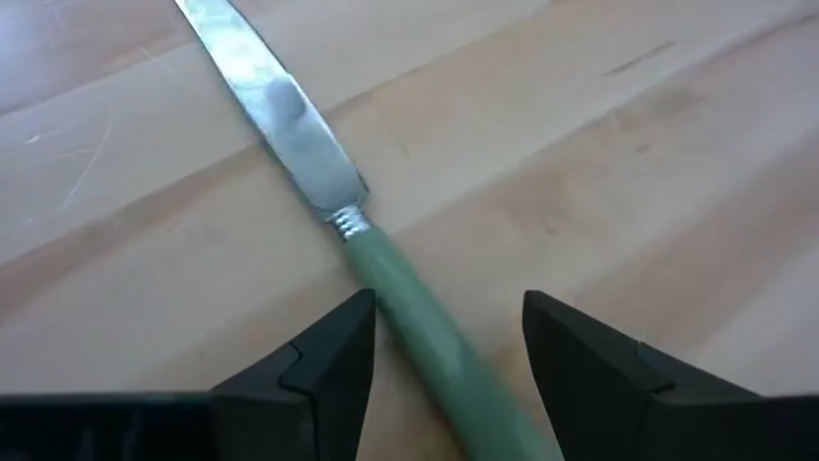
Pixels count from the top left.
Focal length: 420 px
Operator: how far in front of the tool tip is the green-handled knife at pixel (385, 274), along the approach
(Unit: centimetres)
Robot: 0.8 centimetres.
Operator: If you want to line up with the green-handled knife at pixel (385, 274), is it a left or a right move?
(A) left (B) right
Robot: A
